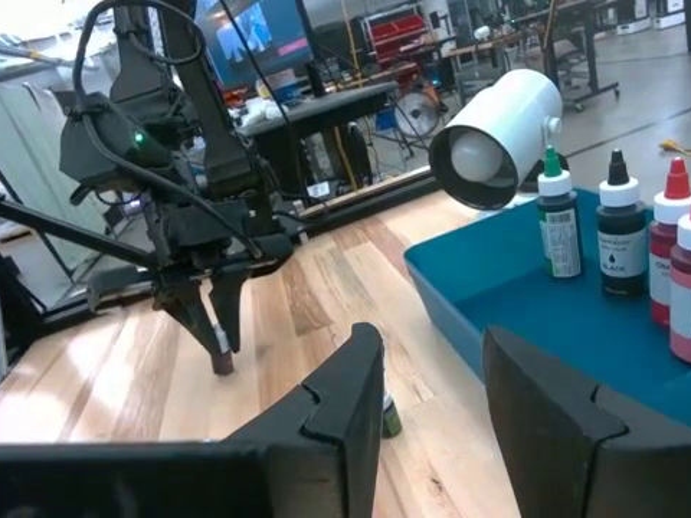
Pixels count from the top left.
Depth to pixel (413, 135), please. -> Around 4561mm.
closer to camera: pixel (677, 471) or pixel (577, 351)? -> Pixel (677, 471).
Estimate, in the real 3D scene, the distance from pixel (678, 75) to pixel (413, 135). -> Around 2656mm.
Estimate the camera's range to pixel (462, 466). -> Around 277mm.
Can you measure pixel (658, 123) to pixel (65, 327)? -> Around 4171mm.
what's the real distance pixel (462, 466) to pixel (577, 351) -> Around 127mm.
